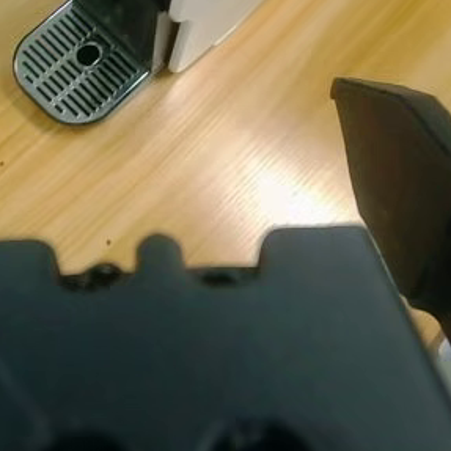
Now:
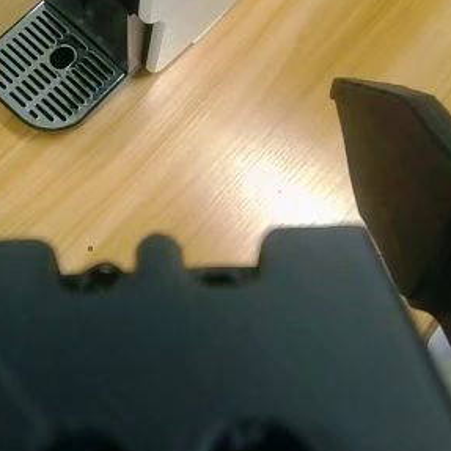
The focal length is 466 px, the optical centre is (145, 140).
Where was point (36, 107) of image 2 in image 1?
[62, 102]
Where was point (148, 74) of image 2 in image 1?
[170, 74]
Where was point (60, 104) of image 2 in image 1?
[84, 100]
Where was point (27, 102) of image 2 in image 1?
[53, 97]
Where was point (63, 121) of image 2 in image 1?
[87, 117]
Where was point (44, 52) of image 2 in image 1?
[71, 49]
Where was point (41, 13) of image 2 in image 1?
[69, 11]
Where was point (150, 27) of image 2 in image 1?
[177, 26]
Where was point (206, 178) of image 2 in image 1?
[225, 177]
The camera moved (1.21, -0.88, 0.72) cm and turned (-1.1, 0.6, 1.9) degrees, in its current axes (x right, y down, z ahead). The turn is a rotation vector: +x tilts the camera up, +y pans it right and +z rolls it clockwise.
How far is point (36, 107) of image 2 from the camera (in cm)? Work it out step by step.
In image 1: (62, 102)
Lens distortion: small
Corrected for the turn = (62, 102) rotated by (1.1, -0.6, -1.9) degrees = (55, 96)
Disparity in x = 55 - 36 = 19 px
Pixels from centre = 55 - 145 = -90 px
Depth = (focal length · move right - pixels from centre · move ahead) / disparity = (466 · 1.21 - (-90) · 0.72) / 19 = (563.86 - (-64.8)) / 19 = 628.66 / 19 = 33.1 cm
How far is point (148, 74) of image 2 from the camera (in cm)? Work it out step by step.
In image 1: (170, 74)
Lens distortion: small
Corrected for the turn = (170, 74) rotated by (1.1, -0.6, -1.9) degrees = (163, 64)
Disparity in x = 163 - 148 = 15 px
Pixels from centre = 163 - 145 = 18 px
Depth = (focal length · move right - pixels from centre · move ahead) / disparity = (466 · 1.21 - 18 · 0.72) / 15 = (563.86 - 12.96) / 15 = 550.9 / 15 = 36.7 cm
